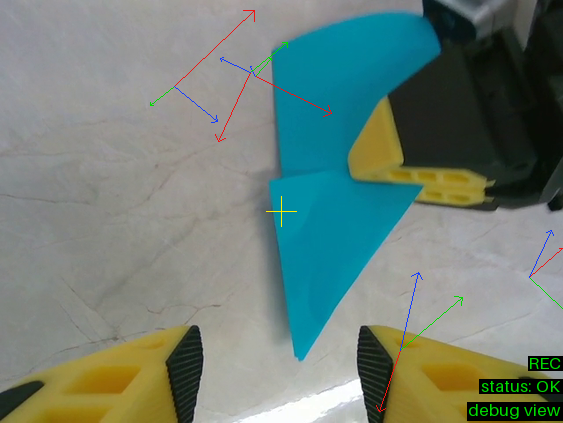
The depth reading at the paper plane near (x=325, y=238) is 184 millimetres.
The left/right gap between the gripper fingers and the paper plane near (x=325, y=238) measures 26 millimetres right.
